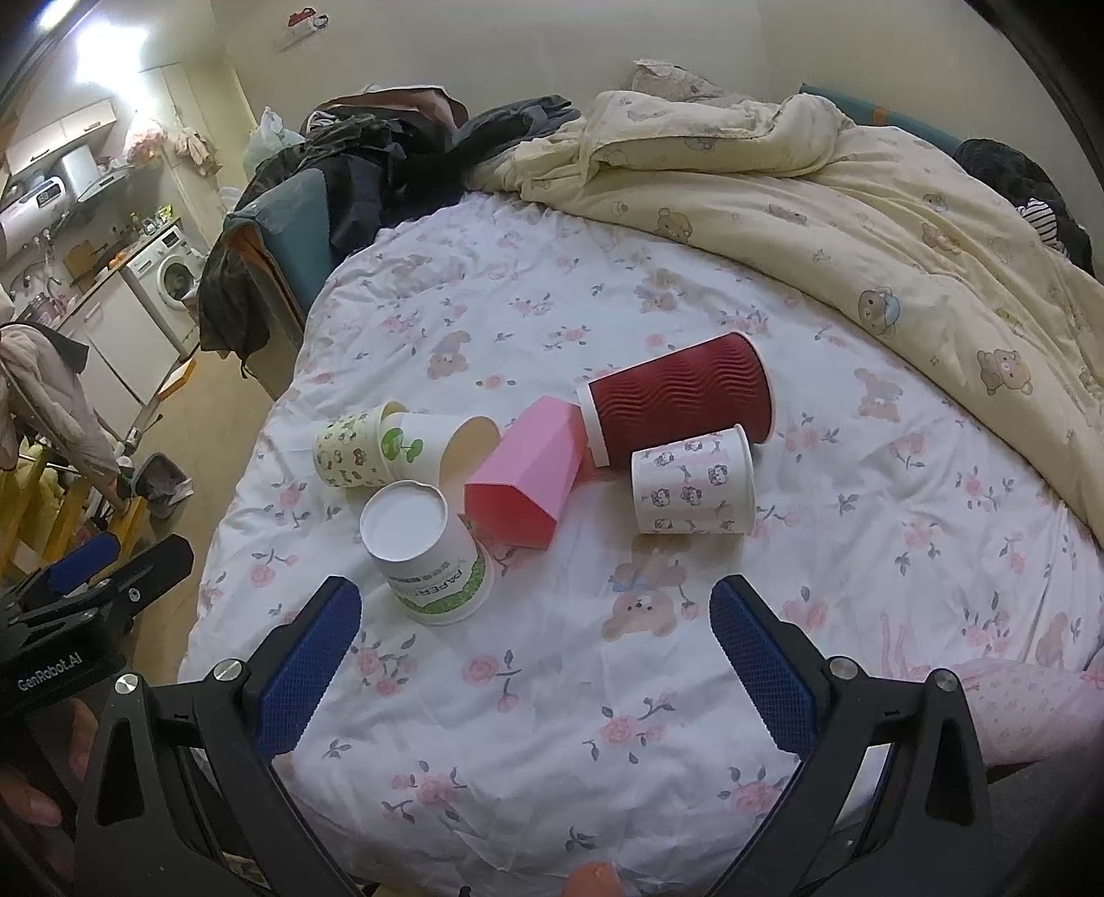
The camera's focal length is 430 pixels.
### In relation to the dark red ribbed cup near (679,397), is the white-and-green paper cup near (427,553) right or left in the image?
Left.

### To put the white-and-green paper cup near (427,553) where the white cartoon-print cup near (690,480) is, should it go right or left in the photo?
Right.

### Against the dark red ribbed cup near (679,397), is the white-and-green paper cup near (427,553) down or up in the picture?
Down.

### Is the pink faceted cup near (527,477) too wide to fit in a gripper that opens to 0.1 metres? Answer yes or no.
No.

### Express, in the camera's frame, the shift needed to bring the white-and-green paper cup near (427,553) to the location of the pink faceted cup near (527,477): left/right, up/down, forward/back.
Right: 0.051 metres, up: 0.038 metres, forward: 0.038 metres.

